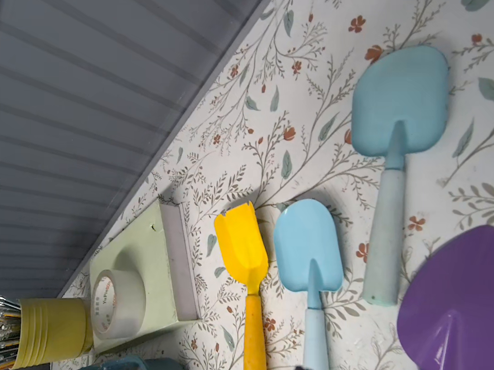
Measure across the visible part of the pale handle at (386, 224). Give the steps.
Actual size ≈ 10.3 cm
Edge pixels: (379, 304), (392, 169)
Size in the image = √((392 - 379)² + (304 - 169)²) = 136 px
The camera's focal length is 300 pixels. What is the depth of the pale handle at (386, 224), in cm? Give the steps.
Depth = focal length · actual size / size in the image = 300 · 10.3 / 136 = 22.7 cm
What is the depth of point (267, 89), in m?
0.386
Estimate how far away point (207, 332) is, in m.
0.408
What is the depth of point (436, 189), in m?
0.241
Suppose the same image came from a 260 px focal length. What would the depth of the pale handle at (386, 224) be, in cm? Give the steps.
Depth = focal length · actual size / size in the image = 260 · 10.3 / 136 = 19.7 cm
